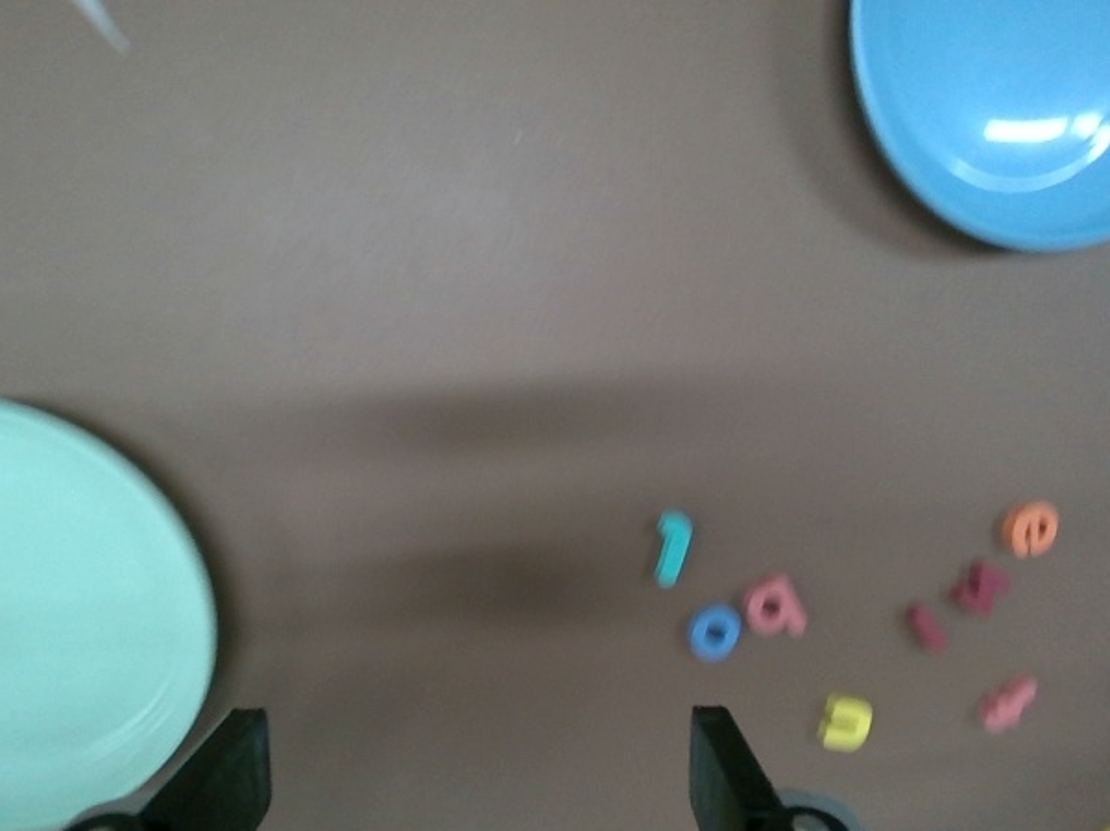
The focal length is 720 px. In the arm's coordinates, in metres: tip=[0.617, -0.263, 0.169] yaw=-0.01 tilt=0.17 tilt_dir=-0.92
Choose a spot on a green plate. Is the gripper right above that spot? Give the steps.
Green plate: at (41, 608)
Spot straight below the gripper: (464, 501)
Offset right in the picture ≈ -0.191 m
Offset up in the picture ≈ -0.039 m
Picture right, in the arm's axes = (cos(yaw), sin(yaw)) = (cos(-0.01), sin(-0.01)) = (1.000, -0.010)
Picture up, in the arm's axes = (-sin(yaw), cos(yaw)) = (0.010, 1.000)
Move = offset right × picture right + offset up × picture up = -0.191 × (1.000, -0.010) + (-0.039) × (0.010, 1.000) = (-0.191, -0.037) m
Goal = tip + move = (0.617, -0.263) + (-0.191, -0.037) = (0.426, -0.300) m
Length of the move = √((-0.191)² + (-0.037)²) = 0.195 m
Lined up (within 0.02 m)? 0.195 ≥ 0.02, so no
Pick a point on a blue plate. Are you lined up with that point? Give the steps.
Blue plate: at (1001, 111)
Spot straight below the gripper: (464, 501)
Offset right in the picture ≈ 0.250 m
Offset up in the picture ≈ 0.173 m
Picture right, in the arm's axes = (cos(yaw), sin(yaw)) = (cos(-0.01), sin(-0.01)) = (1.000, -0.010)
Picture up, in the arm's axes = (-sin(yaw), cos(yaw)) = (0.010, 1.000)
Move = offset right × picture right + offset up × picture up = 0.250 × (1.000, -0.010) + 0.173 × (0.010, 1.000) = (0.252, 0.170) m
Goal = tip + move = (0.617, -0.263) + (0.252, 0.170) = (0.869, -0.093) m
Length of the move = √(0.252² + 0.170²) = 0.304 m
Lined up (within 0.02 m)? 0.304 ≥ 0.02, so no
